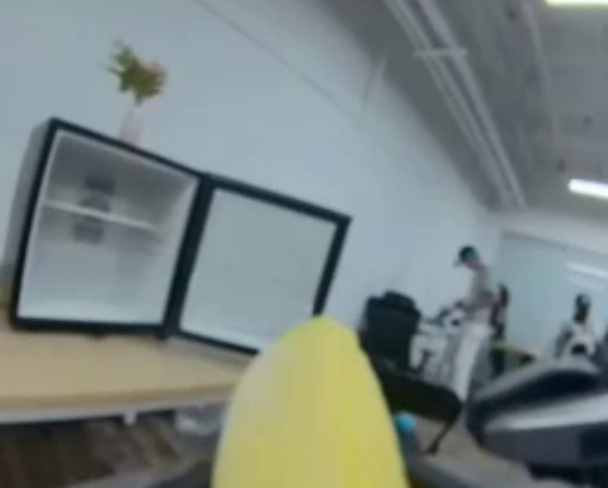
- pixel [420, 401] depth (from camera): 124.8 centimeters
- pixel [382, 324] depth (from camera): 287.7 centimeters
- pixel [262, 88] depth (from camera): 190.2 centimeters
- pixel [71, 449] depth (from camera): 124.2 centimeters
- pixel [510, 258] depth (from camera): 447.2 centimeters
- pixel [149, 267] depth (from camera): 100.3 centimeters
